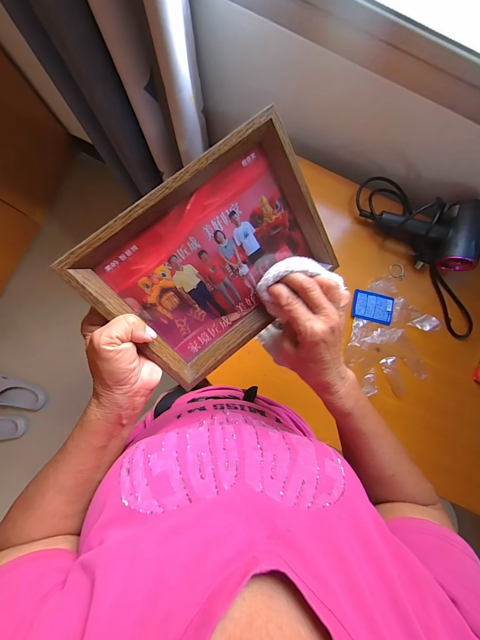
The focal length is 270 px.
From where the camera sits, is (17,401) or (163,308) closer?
(163,308)

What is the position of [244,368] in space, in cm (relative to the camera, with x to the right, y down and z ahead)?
(1.0, 10.0, 56.4)

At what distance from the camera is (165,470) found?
9.37 inches

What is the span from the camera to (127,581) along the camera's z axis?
0.17 meters

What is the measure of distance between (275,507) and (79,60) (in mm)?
721

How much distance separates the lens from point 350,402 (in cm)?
29.4

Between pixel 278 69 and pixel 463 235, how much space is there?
0.54 m

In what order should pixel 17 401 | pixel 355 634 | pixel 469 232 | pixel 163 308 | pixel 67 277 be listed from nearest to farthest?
pixel 355 634 < pixel 67 277 < pixel 163 308 < pixel 469 232 < pixel 17 401

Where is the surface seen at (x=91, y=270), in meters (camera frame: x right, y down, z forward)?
(-0.127, -0.042, 0.235)

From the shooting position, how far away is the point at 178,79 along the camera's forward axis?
45.4cm

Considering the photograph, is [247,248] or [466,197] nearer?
[247,248]

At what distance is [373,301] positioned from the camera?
1.931ft

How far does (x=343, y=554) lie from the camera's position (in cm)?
19.2

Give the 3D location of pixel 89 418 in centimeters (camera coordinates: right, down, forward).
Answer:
(-13.6, 8.9, 24.9)

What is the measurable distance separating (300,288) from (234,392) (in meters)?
0.25

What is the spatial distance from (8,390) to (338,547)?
4.746ft

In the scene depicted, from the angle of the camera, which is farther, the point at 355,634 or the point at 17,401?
the point at 17,401

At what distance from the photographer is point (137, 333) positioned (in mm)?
242

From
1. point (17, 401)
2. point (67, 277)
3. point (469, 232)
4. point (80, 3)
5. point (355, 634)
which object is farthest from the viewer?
point (17, 401)

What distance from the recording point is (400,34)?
0.48m

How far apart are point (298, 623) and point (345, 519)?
8.4 cm

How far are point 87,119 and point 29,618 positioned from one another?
86.4 centimetres

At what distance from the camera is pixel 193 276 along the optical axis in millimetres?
276
